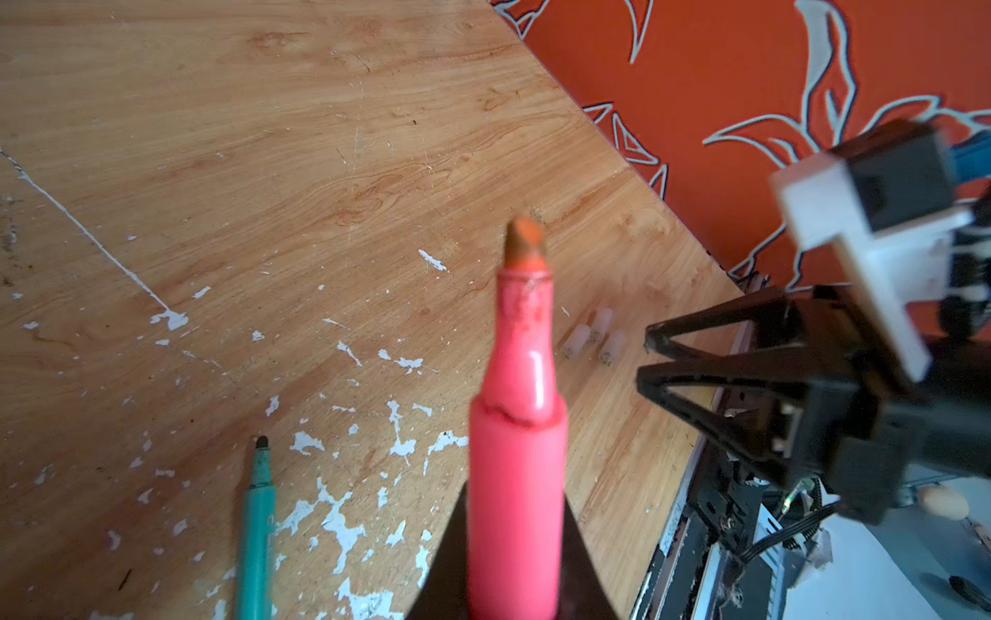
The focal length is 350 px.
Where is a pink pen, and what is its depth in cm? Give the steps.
Position in the image: (517, 422)
Edges: (470, 418), (567, 420)
Size in the image = √((567 − 470)² + (420 − 418)²) = 97 px
Real size ≈ 1.4 cm
Depth = focal length × real size / size in the image = 350 × 1.4 / 97 = 5.1 cm
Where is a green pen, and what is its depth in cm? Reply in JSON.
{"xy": [259, 498], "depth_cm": 18.6}
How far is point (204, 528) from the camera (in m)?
0.182
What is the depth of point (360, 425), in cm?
23.2
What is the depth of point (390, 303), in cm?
27.6
